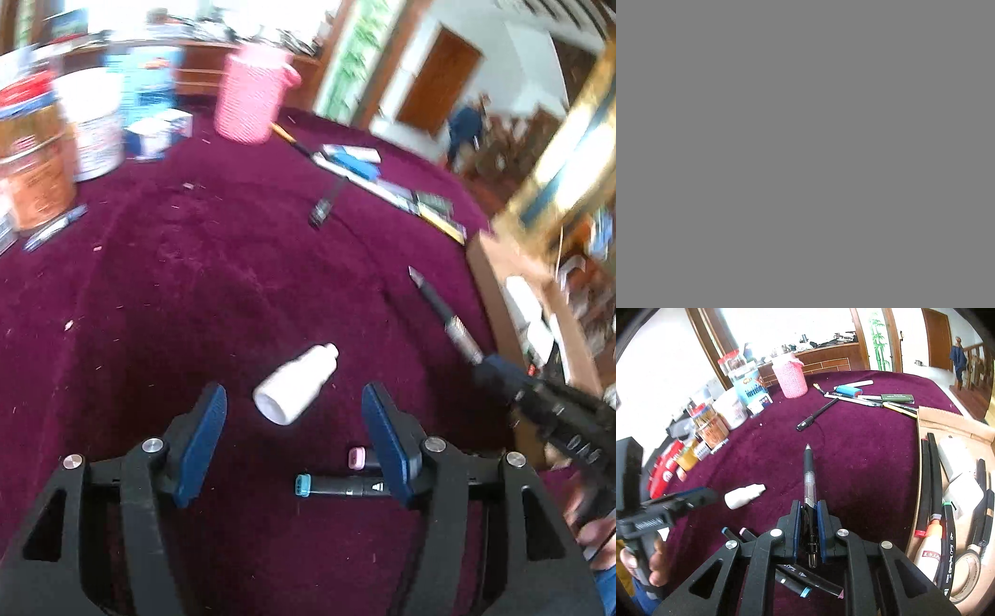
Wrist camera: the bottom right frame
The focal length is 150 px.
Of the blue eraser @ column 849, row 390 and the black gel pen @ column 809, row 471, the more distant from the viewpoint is the blue eraser.
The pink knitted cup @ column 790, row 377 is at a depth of 0.35 m.
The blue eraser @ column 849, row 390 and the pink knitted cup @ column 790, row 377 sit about 0.17 m from each other.
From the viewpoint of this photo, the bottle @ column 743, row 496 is 0.20 m away.
